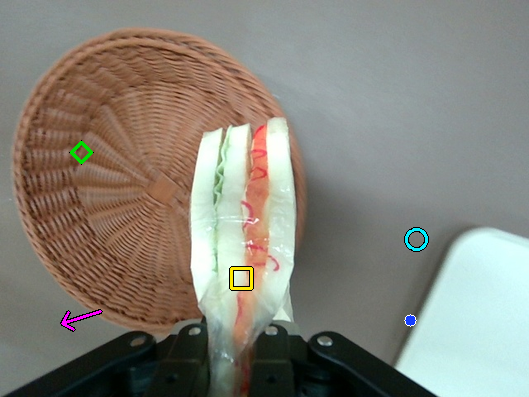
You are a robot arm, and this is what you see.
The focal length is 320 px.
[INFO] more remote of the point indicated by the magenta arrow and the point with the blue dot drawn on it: the point indicated by the magenta arrow
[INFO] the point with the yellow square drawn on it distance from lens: 13 centimetres
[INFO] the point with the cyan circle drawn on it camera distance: 33 centimetres
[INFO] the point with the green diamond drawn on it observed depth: 35 centimetres
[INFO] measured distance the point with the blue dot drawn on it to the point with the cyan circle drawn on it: 9 centimetres
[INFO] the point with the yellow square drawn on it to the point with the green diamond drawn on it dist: 30 centimetres
